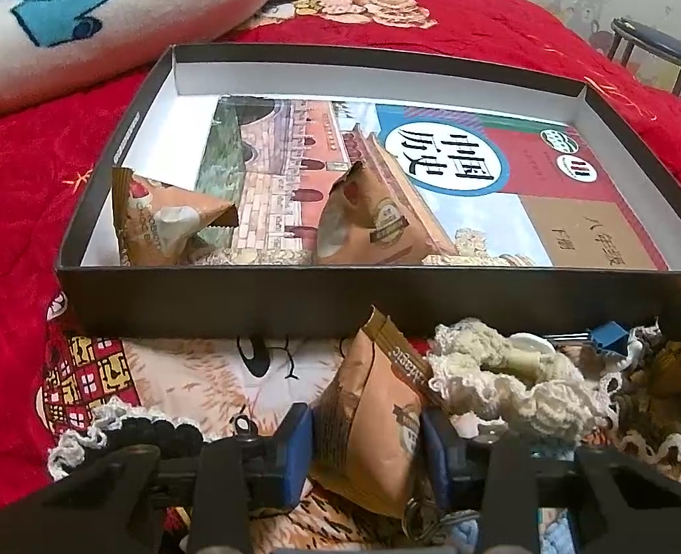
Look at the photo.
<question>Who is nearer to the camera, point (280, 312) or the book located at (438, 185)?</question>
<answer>point (280, 312)</answer>
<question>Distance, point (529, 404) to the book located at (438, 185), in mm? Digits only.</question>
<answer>146</answer>
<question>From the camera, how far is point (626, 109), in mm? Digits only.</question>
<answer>375</answer>
